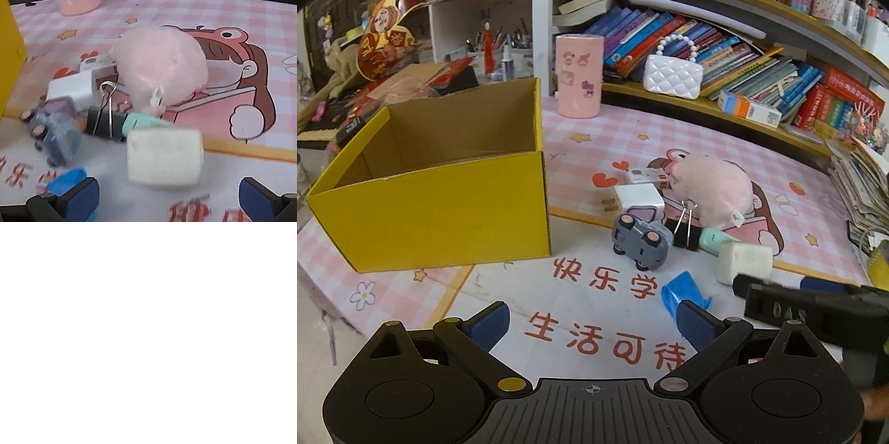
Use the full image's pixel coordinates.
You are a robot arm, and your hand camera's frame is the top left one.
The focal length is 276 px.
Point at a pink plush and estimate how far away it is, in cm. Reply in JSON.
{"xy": [164, 65], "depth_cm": 22.0}
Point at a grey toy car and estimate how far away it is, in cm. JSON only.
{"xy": [56, 135], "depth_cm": 20.7}
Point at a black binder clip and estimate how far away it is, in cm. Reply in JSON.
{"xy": [103, 120], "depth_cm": 24.5}
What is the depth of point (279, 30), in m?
0.365
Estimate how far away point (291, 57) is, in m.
0.313
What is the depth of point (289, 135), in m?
0.230
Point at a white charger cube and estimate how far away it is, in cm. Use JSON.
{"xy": [72, 89], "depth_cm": 26.4}
